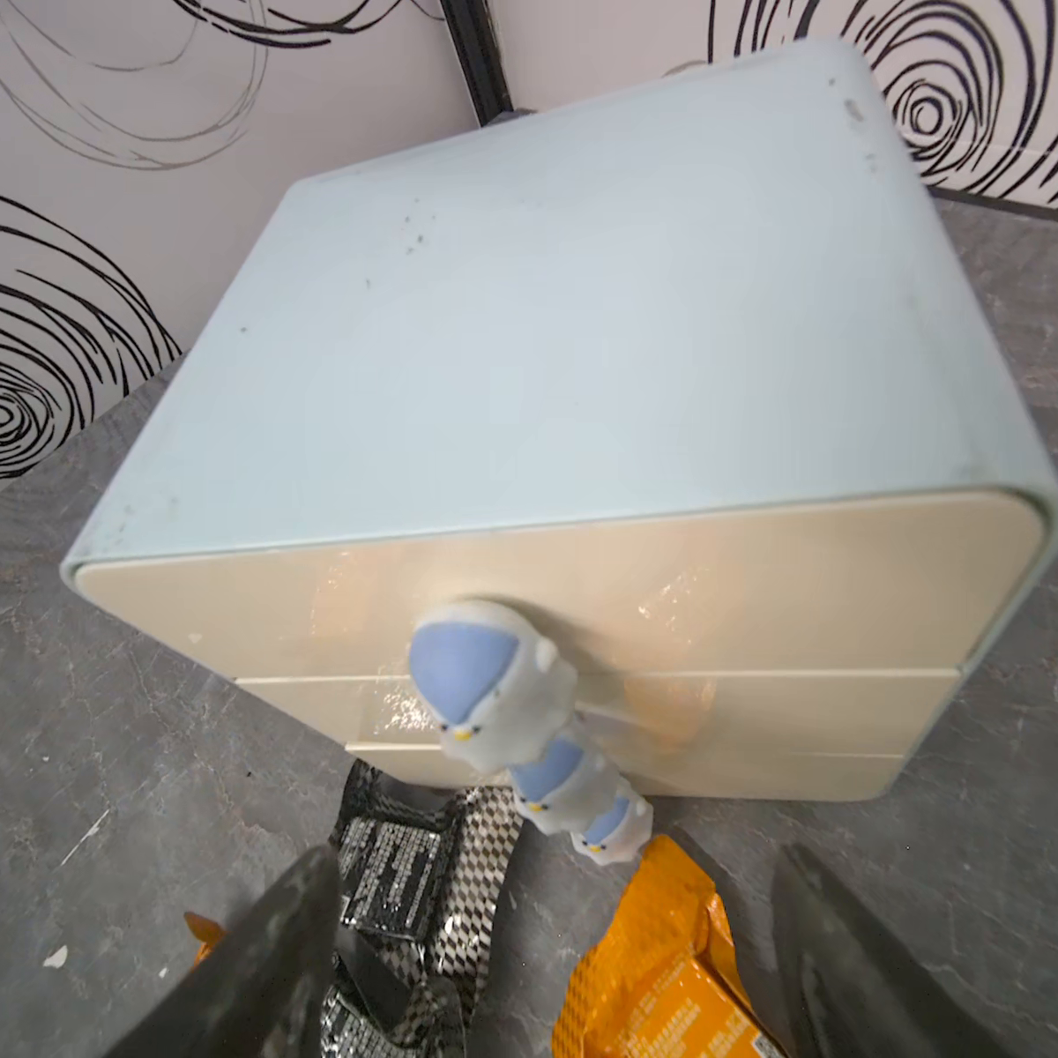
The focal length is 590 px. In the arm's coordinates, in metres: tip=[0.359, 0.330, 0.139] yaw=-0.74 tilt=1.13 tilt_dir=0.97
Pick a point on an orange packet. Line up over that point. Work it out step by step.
Orange packet: at (654, 1001)
Going straight down, the gripper lands at: (661, 932)
Error right in the image ≈ -0.004 m
Error up in the image ≈ -0.015 m
Image right, in the arm's axes = (cos(yaw), sin(yaw)) = (cos(-0.74), sin(-0.74)) = (0.738, -0.674)
Image up, in the arm's axes = (-sin(yaw), cos(yaw)) = (0.674, 0.738)
Move = error right · image right + error up · image up = -0.004 · (0.738, -0.674) + (-0.015) · (0.674, 0.738) = (-0.013, -0.008) m
Target = tip + move = (0.359, 0.330) + (-0.013, -0.008) = (0.346, 0.322) m
Distance to move = √((-0.013)² + (-0.008)²) = 0.015 m
Lined up already (within 0.02 m)? 0.015 < 0.02, so yes
